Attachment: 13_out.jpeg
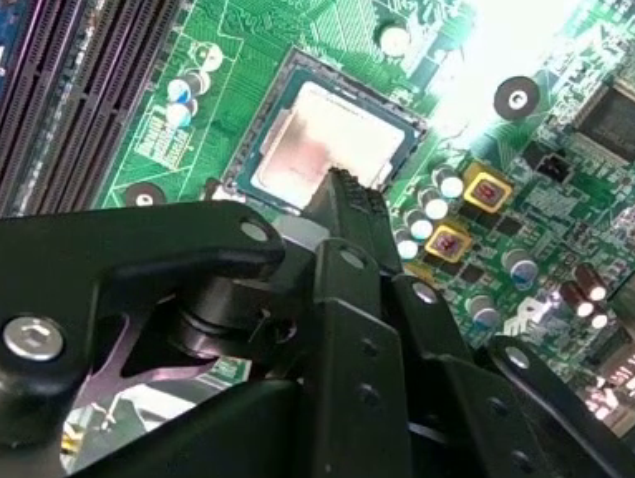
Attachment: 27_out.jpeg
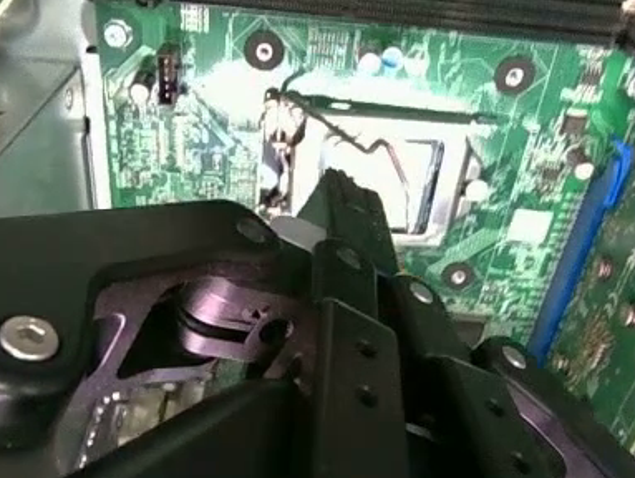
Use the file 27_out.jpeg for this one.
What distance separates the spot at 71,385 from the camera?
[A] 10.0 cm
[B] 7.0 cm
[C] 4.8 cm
[B] 7.0 cm
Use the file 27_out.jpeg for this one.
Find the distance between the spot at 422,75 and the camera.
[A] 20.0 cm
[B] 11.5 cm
[A] 20.0 cm
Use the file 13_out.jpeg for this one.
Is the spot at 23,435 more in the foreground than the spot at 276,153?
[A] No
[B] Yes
[B] Yes
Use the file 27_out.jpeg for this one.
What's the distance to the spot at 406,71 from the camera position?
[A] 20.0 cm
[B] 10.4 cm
[A] 20.0 cm
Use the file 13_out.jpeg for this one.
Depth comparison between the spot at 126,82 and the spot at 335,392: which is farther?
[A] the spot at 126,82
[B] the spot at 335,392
[A] the spot at 126,82
